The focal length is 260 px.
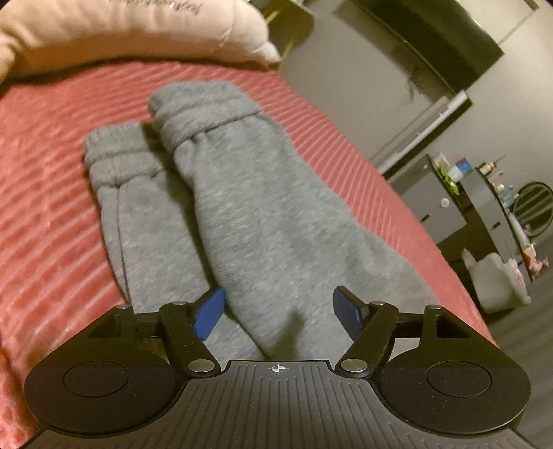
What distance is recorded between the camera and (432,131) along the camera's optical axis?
1.181 metres

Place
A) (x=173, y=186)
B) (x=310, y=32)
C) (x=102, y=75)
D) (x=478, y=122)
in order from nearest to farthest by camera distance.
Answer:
(x=173, y=186)
(x=102, y=75)
(x=478, y=122)
(x=310, y=32)

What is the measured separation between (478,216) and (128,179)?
158.3cm

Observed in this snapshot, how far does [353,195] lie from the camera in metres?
0.359

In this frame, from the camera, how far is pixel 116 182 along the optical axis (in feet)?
0.442

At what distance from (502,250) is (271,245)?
1604 mm

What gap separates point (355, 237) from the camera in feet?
0.756

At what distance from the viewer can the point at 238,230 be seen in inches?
6.11

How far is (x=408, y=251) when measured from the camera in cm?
37.4

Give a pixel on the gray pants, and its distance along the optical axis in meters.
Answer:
[262, 221], 0.175 meters

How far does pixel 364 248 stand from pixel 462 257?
1451 mm

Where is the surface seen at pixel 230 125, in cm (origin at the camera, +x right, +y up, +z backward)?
(-3.5, 7.4, -17.8)

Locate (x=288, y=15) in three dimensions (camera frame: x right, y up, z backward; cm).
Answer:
(6.0, 140.4, -129.4)

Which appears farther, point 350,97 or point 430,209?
point 350,97

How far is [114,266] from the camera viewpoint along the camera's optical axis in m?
0.118

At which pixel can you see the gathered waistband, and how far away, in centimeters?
(204, 110), 16.3 centimeters

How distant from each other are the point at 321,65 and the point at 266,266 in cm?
171.9

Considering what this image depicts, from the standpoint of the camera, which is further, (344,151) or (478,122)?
(478,122)

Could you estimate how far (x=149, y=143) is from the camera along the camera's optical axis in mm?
160

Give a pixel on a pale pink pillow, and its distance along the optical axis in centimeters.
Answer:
(131, 31), 17.7 centimeters
